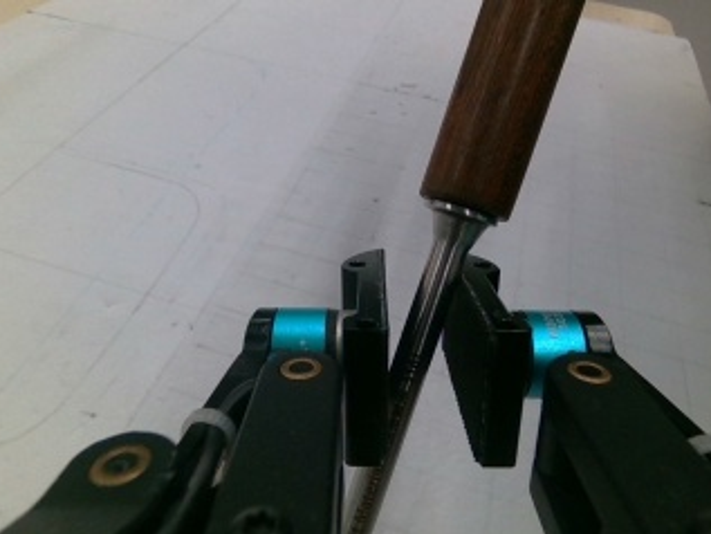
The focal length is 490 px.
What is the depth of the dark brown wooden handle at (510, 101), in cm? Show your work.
Real span ≈ 1.6 cm
Edges: (455, 82), (544, 113)
Span in the image = √((544 − 455)² + (113 − 82)²) = 94 px
Depth = focal length × real span / span in the image = 490 × 1.6 / 94 = 8.3 cm
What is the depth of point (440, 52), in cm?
36.7
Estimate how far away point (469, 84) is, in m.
0.083
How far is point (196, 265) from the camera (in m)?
0.218
